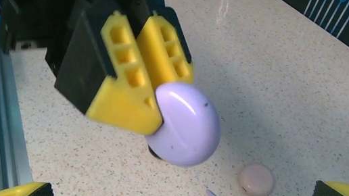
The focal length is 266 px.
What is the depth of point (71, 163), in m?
0.402
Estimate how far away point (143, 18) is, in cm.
16.1
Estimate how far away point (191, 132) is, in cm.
13.5
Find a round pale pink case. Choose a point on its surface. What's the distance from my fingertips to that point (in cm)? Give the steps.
Where the fingertips would meet: pixel (183, 195), depth ≈ 9.3 cm
Round pale pink case: pixel (256, 179), depth ≈ 37.6 cm
Ahead = object depth - fingertip depth = 37.6 - 9.3 = 28.3 cm
Right of the fingertips ≈ 10.9 cm
Down from the fingertips ≈ 8.3 cm
Straight-line distance = √(ahead² + right² + down²) = √(28.3² + 10.9² + 8.3²) = 31.4 cm
